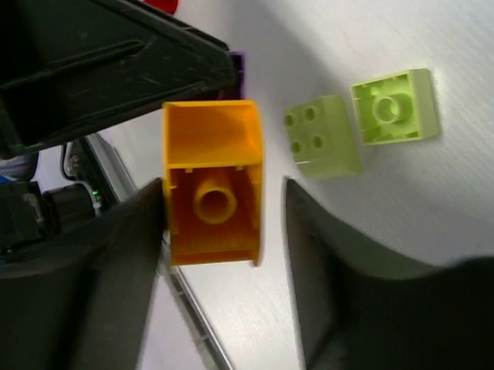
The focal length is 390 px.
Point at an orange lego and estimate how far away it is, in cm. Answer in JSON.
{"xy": [212, 152], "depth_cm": 12.9}
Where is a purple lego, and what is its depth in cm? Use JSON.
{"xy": [234, 92], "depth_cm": 15.4}
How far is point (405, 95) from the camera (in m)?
0.18
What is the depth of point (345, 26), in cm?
21.8
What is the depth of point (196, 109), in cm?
13.4
